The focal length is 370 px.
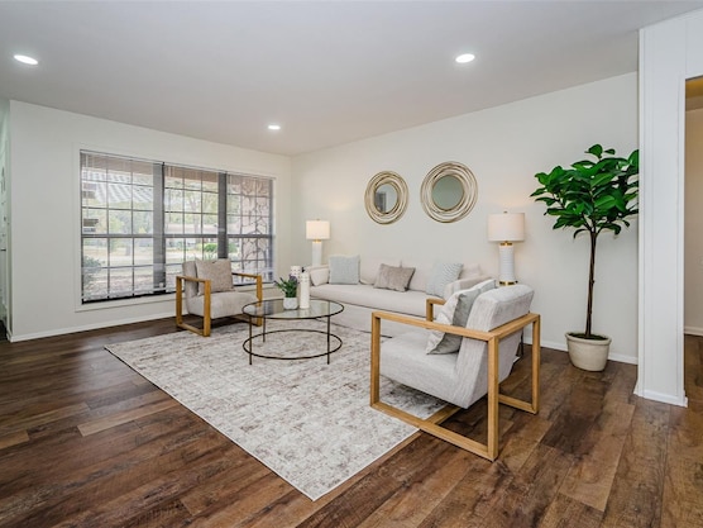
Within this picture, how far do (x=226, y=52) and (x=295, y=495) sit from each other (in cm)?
317

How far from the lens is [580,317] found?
3836mm

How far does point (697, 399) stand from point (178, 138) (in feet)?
21.1

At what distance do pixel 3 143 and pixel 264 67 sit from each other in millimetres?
4081

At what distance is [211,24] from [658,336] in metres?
3.97

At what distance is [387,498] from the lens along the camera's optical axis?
1700 mm

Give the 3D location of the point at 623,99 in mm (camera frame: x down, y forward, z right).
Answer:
(-1558, 3537, 2576)

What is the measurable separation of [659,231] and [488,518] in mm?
2442

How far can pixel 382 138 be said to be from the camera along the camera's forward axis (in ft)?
17.9

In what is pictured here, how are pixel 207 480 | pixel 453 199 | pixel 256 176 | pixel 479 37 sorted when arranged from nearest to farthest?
pixel 207 480 < pixel 479 37 < pixel 453 199 < pixel 256 176

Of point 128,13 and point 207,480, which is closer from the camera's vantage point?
point 207,480

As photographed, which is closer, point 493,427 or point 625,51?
point 493,427

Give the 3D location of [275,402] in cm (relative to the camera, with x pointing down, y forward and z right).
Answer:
(100, 264, -56)

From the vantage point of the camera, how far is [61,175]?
4.37 meters

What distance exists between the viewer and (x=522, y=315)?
2.49 meters

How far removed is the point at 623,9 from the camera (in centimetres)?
251

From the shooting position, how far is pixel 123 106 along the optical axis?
4.20 m

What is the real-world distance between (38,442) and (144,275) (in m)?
3.39

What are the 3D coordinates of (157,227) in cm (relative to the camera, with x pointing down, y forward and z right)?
(-54, 526, -284)

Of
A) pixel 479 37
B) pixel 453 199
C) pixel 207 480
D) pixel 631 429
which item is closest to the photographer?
pixel 207 480

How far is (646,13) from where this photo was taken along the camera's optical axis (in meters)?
2.57

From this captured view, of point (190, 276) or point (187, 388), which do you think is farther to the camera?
point (190, 276)

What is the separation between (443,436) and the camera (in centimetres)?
219
